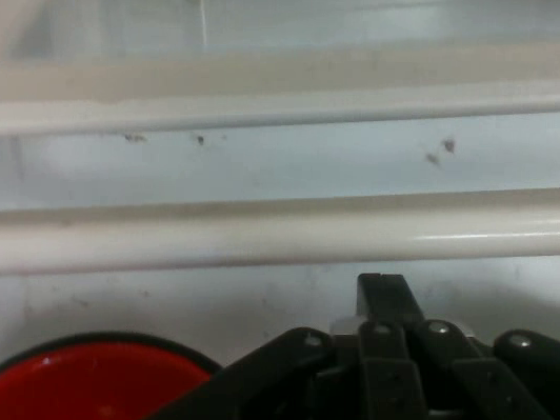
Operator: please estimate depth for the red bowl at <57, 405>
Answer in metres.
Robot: 0.257 m.
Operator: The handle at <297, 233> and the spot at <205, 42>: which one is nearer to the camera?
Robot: The handle at <297, 233>.
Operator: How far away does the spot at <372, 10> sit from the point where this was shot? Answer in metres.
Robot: 0.376 m.
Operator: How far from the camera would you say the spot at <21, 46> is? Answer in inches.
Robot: 8.5 in.
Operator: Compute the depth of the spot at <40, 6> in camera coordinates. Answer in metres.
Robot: 0.237 m.
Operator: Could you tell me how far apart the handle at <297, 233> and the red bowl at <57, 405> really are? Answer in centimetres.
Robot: 13.4 cm.
